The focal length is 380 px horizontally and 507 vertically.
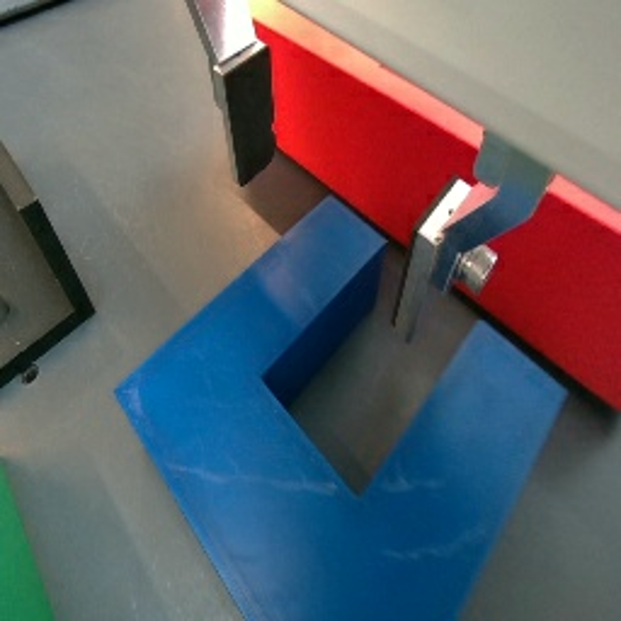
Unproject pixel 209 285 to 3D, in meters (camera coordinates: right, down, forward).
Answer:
(-0.044, -0.009, 0.176)

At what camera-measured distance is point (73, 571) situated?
4.73 inches

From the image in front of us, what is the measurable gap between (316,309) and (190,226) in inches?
3.74

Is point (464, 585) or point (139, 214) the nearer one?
point (464, 585)

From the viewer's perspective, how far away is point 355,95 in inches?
6.47

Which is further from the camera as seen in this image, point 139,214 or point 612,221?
point 139,214

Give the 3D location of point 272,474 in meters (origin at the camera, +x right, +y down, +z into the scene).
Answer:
(-0.008, 0.034, 0.104)

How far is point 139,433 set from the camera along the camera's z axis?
109mm

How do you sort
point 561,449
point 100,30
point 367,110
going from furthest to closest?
point 100,30 > point 367,110 > point 561,449

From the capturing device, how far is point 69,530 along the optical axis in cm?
12.6

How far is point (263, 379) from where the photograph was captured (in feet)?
0.394

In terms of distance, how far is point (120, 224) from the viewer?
19.6cm

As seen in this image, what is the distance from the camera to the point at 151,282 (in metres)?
0.177

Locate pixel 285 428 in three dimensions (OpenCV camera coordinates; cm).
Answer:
(-0.5, 2.6, 11.0)

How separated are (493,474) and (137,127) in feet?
0.791

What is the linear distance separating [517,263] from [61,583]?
177 millimetres

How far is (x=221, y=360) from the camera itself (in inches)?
4.77

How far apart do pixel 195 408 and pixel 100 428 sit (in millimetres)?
55

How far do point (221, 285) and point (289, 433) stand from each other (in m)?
0.083

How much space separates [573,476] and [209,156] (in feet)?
0.687

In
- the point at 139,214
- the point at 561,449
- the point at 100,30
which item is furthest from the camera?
the point at 100,30

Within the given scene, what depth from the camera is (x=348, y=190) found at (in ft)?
0.638

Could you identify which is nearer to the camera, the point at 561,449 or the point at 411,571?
the point at 411,571
